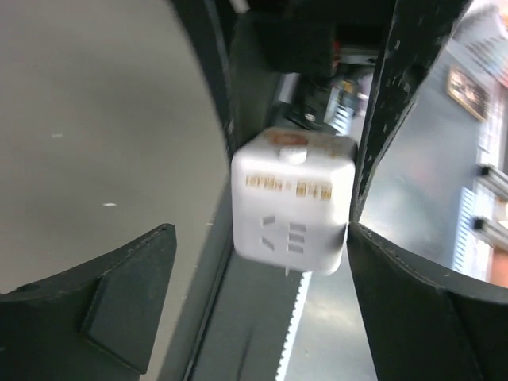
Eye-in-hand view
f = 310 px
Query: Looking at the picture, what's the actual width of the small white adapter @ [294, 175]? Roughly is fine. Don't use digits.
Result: five centimetres
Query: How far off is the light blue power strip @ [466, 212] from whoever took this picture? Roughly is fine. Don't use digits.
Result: sixty-six centimetres
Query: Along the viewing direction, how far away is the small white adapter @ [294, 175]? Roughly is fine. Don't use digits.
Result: thirteen centimetres
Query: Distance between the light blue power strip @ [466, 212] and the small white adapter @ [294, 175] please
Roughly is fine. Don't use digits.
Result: sixty-eight centimetres
